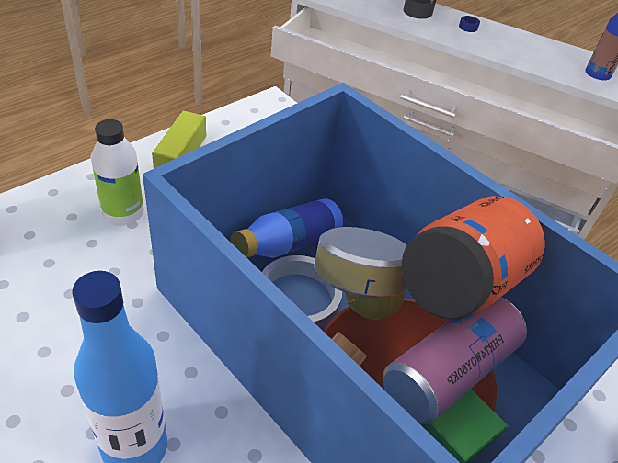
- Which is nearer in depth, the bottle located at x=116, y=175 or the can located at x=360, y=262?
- the can
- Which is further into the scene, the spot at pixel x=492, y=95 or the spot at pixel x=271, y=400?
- the spot at pixel x=492, y=95
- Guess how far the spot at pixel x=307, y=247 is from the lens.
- 73.7 cm
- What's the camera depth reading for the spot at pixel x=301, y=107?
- 64.6 cm
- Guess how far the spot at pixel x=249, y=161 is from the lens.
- 63.4 cm
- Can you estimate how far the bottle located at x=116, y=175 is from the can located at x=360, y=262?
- 32.0 cm
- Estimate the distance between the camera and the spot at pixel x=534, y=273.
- 59.3 cm
